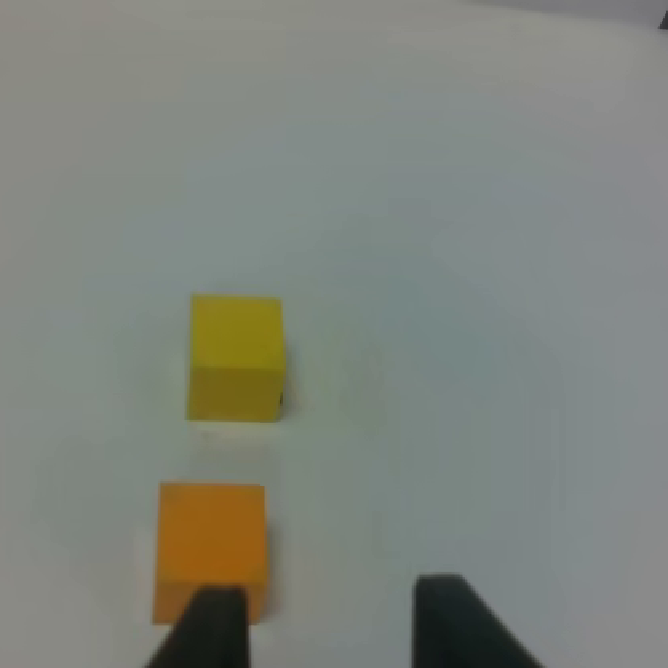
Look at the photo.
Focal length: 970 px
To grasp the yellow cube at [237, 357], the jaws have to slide left.
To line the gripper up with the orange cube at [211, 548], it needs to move 24 mm left.
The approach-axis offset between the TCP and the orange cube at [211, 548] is 204 mm.
